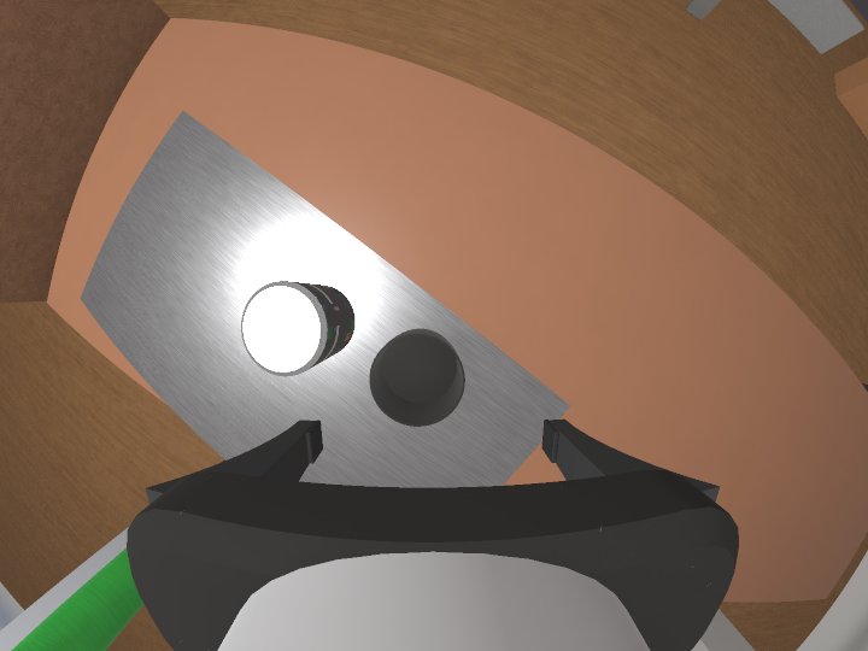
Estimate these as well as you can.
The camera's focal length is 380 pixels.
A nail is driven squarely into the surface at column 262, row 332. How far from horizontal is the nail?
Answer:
90 degrees
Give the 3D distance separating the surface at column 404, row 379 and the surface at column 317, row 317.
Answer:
134 mm
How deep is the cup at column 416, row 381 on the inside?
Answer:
63 mm
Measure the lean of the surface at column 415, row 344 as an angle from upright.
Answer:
90 degrees
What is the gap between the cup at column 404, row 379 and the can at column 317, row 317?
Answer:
35 mm
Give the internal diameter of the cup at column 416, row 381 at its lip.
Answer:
76 mm
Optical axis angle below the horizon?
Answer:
86 degrees
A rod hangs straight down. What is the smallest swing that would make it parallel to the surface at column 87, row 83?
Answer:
0 degrees
